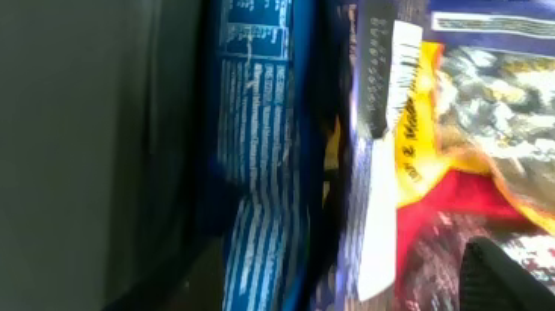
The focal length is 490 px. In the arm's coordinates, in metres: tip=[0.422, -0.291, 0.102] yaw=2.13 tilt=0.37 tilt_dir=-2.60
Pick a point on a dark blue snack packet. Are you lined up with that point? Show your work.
Dark blue snack packet: pixel (262, 132)
Where the gripper would land: (332, 204)
Gap right in the image ≈ -0.020 m
Gap up in the image ≈ 0.017 m
Image right, in the arm's axes = (cos(yaw), sin(yaw)) = (cos(2.13), sin(2.13)) = (-0.531, 0.848)
Image up, in the arm's axes = (-sin(yaw), cos(yaw)) = (-0.848, -0.531)
Move = gap right · image right + gap up · image up = -0.020 · (-0.531, 0.848) + 0.017 · (-0.848, -0.531) = (-0.004, -0.026) m
New position = tip + move = (0.422, -0.291) + (-0.004, -0.026) = (0.418, -0.317) m
Distance to move = √((-0.004)² + (-0.026)²) = 0.026 m
Lined up (within 0.02 m)? 0.026 ≥ 0.02, so no
